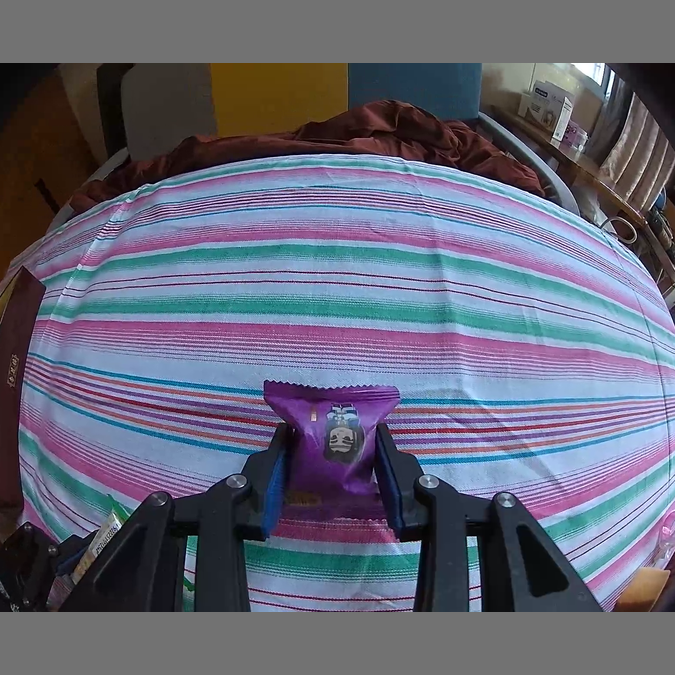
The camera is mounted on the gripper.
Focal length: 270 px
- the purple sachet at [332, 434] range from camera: 9.2 centimetres.
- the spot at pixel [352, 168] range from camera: 23.3 centimetres.
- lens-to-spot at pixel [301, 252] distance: 17.4 centimetres.
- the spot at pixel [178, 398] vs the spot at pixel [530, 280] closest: The spot at pixel [178, 398].
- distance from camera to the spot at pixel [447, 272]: 17.0 centimetres.
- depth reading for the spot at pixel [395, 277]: 16.6 centimetres.
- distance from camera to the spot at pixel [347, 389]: 11.2 centimetres.
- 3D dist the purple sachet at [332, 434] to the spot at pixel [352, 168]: 25.1 centimetres.
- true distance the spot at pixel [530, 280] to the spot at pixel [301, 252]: 17.8 centimetres.
